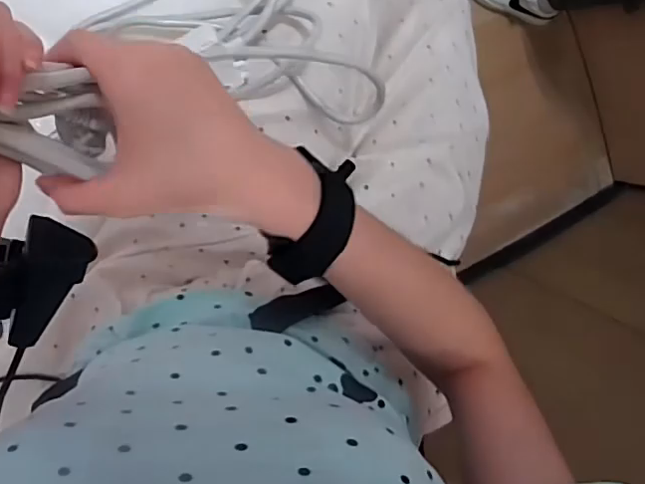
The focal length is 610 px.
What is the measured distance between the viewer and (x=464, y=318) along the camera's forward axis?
353mm

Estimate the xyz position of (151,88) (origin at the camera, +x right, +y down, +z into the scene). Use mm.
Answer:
(-77, -70, 265)

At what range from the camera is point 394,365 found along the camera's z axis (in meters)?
0.446

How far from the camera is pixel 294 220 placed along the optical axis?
0.299m

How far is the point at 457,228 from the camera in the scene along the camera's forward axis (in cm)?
54.7

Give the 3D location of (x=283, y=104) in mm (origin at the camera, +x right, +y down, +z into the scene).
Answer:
(-31, -112, 497)

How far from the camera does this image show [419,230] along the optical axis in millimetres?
528

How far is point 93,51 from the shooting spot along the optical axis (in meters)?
0.259

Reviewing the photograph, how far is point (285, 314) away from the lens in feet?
1.389

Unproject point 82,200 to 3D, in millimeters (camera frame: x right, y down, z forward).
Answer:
(-114, -19, 276)

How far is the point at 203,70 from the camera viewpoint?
0.295 m

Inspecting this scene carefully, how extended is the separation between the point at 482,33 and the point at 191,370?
1021mm

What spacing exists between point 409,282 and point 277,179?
0.339 ft

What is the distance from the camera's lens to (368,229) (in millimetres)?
346
